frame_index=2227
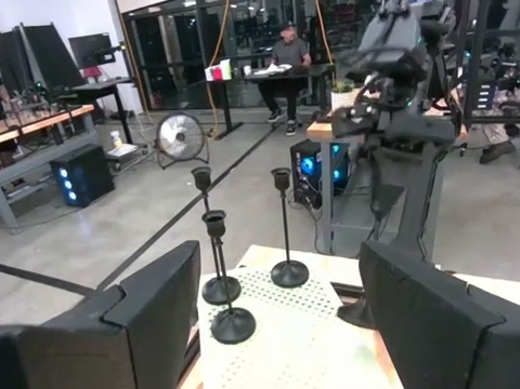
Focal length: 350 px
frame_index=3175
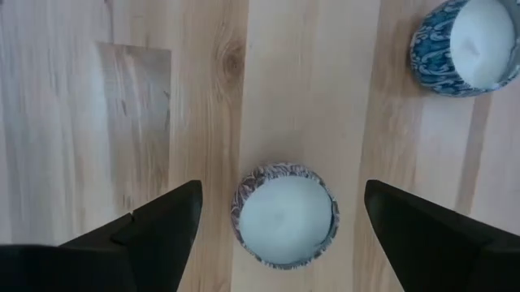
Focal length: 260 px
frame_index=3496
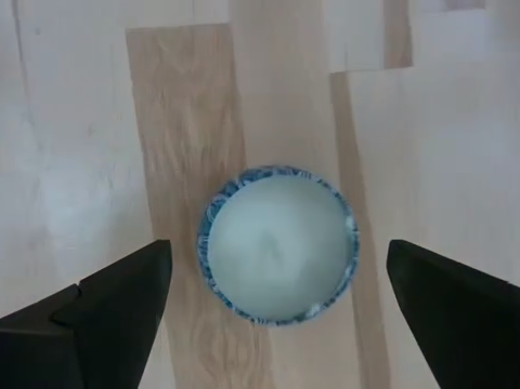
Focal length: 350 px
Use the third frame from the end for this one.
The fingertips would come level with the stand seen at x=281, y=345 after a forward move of 12.1 in.
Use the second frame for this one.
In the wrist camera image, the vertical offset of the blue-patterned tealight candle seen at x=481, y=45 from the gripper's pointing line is 2.4 in up.
